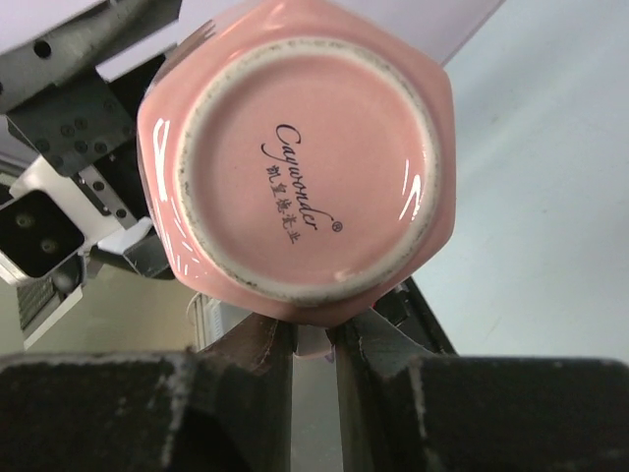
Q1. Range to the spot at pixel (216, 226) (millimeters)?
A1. 76 millimeters.

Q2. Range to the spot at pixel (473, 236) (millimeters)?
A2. 536 millimeters.

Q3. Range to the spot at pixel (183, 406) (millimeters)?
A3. 32 millimeters.

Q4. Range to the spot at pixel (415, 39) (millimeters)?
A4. 689 millimeters.

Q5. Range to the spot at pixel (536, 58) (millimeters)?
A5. 553 millimeters.

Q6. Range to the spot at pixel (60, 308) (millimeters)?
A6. 701 millimeters.

